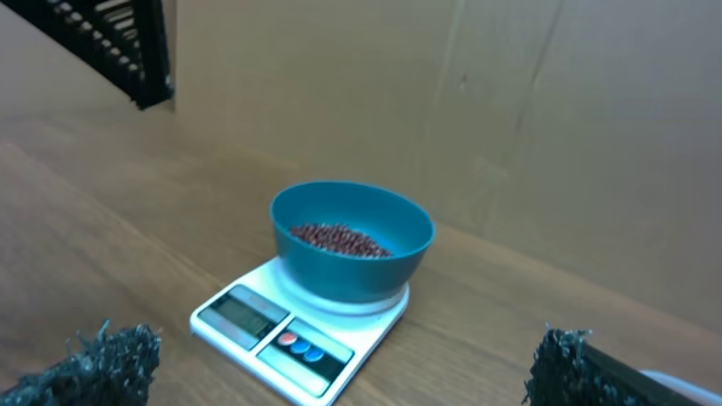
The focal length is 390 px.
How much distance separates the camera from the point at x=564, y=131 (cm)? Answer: Looks like 55.4 centimeters.
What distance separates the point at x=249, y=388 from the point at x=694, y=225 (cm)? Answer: Straight line: 56.0 centimeters.
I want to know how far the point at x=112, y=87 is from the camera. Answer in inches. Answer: That's 36.0 inches.
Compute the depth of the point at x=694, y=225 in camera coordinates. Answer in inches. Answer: About 19.8 inches.
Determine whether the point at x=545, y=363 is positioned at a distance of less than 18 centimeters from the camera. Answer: Yes
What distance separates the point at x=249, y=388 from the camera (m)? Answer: Its depth is about 0.313 meters.
